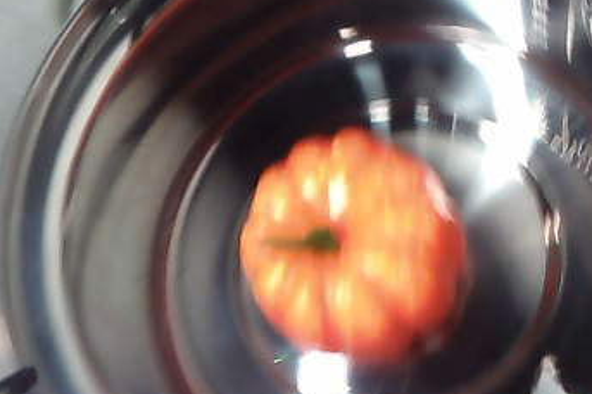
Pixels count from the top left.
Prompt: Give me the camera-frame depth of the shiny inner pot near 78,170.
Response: 0.270 m

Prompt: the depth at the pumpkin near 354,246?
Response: 0.250 m

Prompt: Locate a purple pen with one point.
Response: I don't see the purple pen anywhere in the frame.

